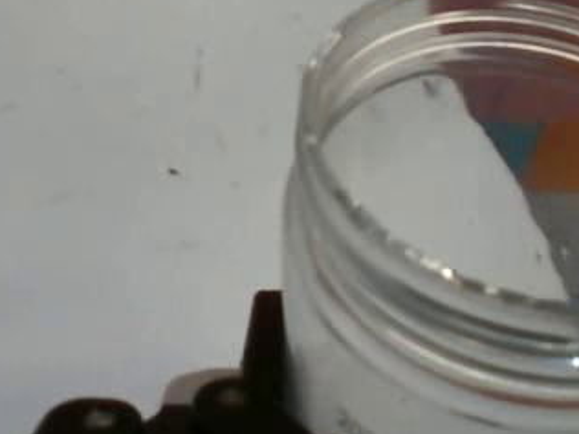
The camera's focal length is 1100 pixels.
- The point at (211,101) or the point at (160,310), farther from camera?
- Given the point at (211,101) and the point at (160,310), the farther one from the lens is the point at (211,101).
- The point at (279,169) or the point at (209,352), farther from camera?
- Given the point at (279,169) and the point at (209,352), the farther one from the lens is the point at (279,169).
- The point at (33,246) or the point at (43,37), farther from camera?
- Given the point at (33,246) and the point at (43,37), the farther one from the lens is the point at (43,37).
- What's the distance to the point at (54,171) from the camera position?
- The point at (54,171) sits 40.9 centimetres from the camera.
- Estimate the real-world distance between the point at (33,246) and the point at (279,169).
- From the point at (33,246) to the point at (279,169) it is 9.7 centimetres.
